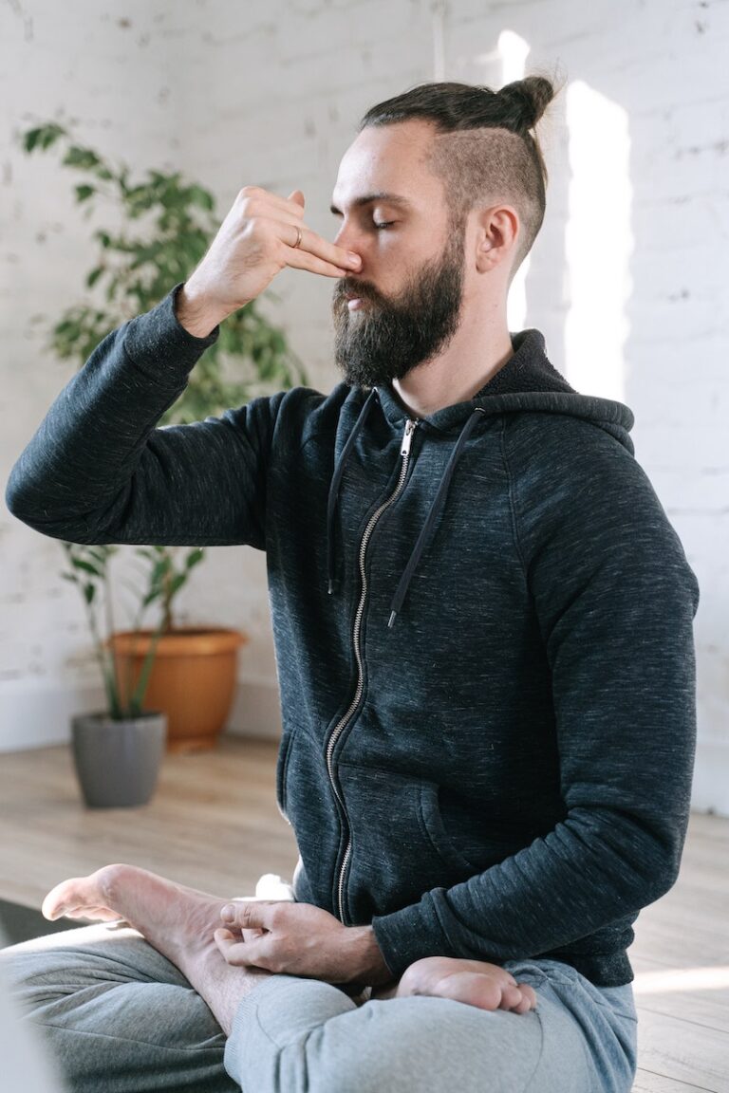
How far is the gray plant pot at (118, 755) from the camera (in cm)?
332.6
